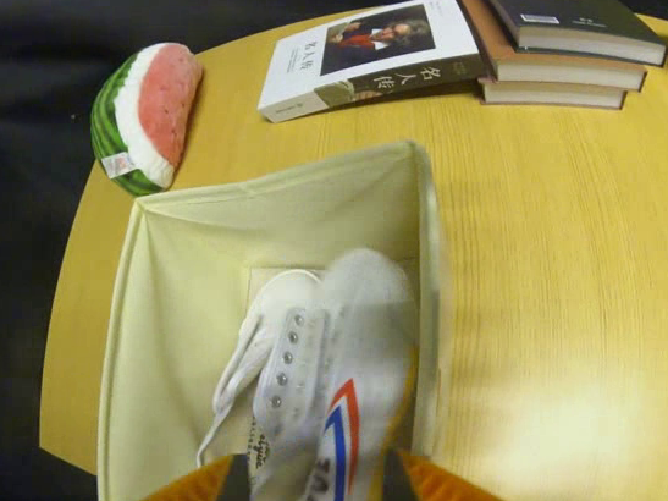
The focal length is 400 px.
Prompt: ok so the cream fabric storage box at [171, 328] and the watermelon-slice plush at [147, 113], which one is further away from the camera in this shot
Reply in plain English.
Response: Of the cream fabric storage box at [171, 328] and the watermelon-slice plush at [147, 113], the one with the larger depth is the watermelon-slice plush.

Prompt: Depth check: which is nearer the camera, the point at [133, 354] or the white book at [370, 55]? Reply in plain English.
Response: Weighing the point at [133, 354] against the white book at [370, 55] for camera distance, the nearer is the point at [133, 354].

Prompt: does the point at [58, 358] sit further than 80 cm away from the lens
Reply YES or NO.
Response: NO.

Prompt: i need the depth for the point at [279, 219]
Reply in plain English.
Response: The camera is separated from the point at [279, 219] by 26.2 cm.

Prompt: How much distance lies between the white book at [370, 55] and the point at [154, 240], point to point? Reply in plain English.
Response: A string stretched from the white book at [370, 55] to the point at [154, 240] would measure 32.6 cm.

